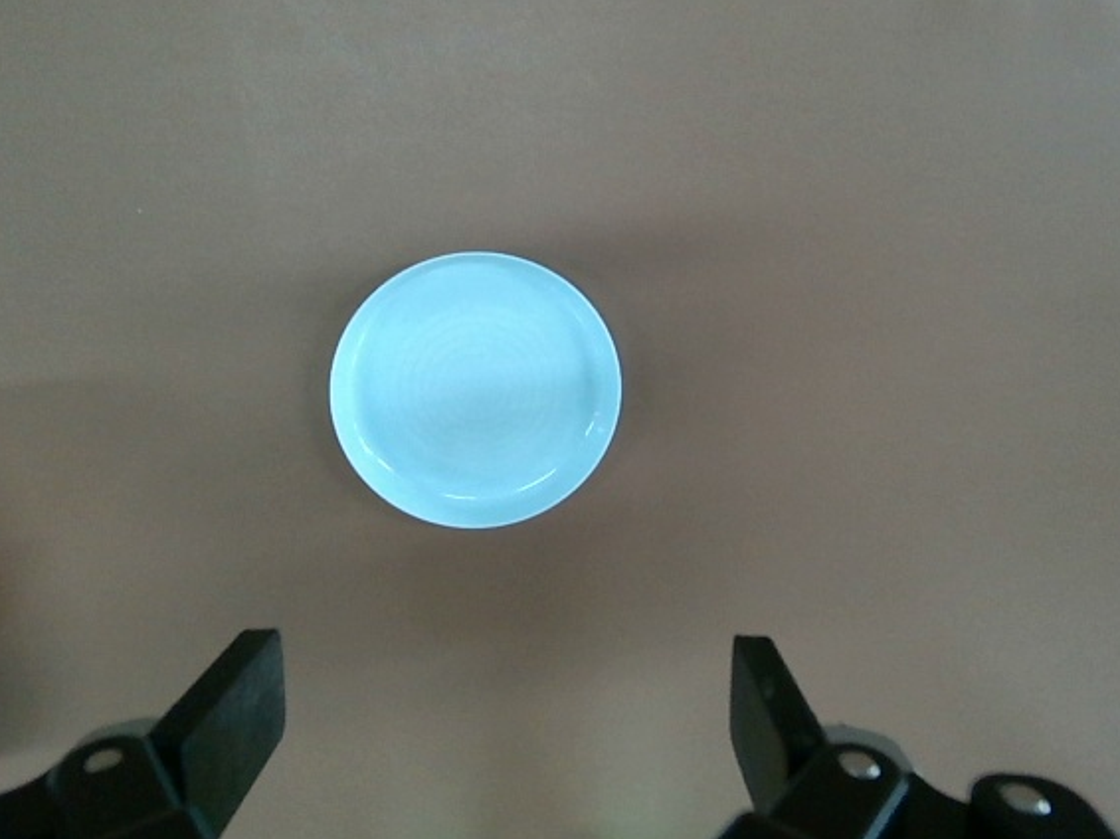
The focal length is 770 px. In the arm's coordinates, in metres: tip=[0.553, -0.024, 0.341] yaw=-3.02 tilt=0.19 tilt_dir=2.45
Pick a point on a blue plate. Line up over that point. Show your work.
Blue plate: pixel (473, 371)
Going straight down, the gripper lands at: (472, 336)
Gap right in the picture ≈ -0.001 m
Gap up in the picture ≈ -0.023 m
Picture right, in the arm's axes = (cos(yaw), sin(yaw)) = (cos(-3.02), sin(-3.02)) = (-0.993, -0.121)
Picture up, in the arm's axes = (-sin(yaw), cos(yaw)) = (0.121, -0.993)
Move = gap right * picture right + gap up * picture up = -0.001 * (-0.993, -0.121) + (-0.023) * (0.121, -0.993) = (-0.002, 0.023) m
Target = tip + move = (0.553, -0.024) + (-0.002, 0.023) = (0.551, -0.001) m
Distance to move = sqrt((-0.002)^2 + 0.023^2) = 0.023 m
Lined up to begin with (within 0.02 m)? 0.023 >= 0.02, so no
